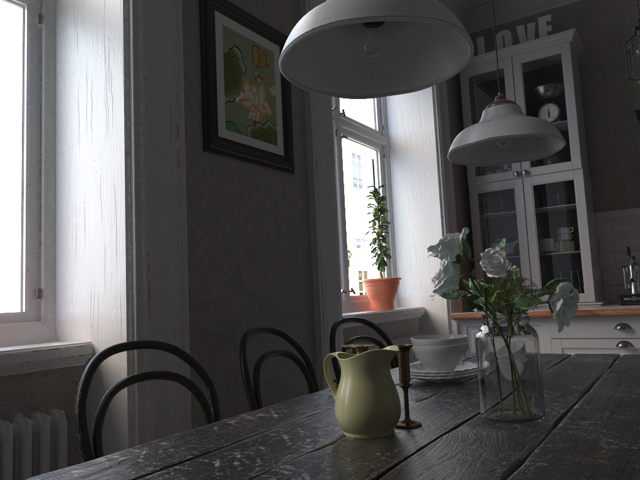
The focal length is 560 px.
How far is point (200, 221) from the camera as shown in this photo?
6.35 ft

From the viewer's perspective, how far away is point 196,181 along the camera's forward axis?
1.94 meters

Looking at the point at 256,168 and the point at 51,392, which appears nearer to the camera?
the point at 51,392

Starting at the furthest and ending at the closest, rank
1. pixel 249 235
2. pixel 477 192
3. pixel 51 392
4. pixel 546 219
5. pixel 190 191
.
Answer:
1. pixel 477 192
2. pixel 546 219
3. pixel 249 235
4. pixel 190 191
5. pixel 51 392

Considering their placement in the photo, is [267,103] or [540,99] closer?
[267,103]

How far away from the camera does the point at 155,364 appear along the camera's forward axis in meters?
1.69

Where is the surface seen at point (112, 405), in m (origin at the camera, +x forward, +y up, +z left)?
(1.67, -0.49, 0.61)

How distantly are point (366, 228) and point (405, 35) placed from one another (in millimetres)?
9880

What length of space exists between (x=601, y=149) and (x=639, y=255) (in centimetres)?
82

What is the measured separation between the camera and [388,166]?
13.2 ft

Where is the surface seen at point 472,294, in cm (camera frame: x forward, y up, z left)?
(119, -12, -33)

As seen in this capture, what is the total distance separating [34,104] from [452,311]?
2.76m

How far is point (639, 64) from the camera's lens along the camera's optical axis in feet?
12.7

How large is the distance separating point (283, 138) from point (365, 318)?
1222 millimetres

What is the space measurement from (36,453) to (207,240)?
806 mm

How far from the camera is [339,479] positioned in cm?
85

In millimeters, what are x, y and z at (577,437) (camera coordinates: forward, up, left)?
(988, -359, -467)

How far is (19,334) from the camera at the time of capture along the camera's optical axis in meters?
1.76

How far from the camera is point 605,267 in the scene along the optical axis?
389 cm

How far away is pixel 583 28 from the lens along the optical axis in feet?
13.5

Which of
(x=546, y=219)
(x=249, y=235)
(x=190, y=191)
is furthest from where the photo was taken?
(x=546, y=219)

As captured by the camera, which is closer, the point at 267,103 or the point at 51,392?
the point at 51,392

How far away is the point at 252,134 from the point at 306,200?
1.37 feet
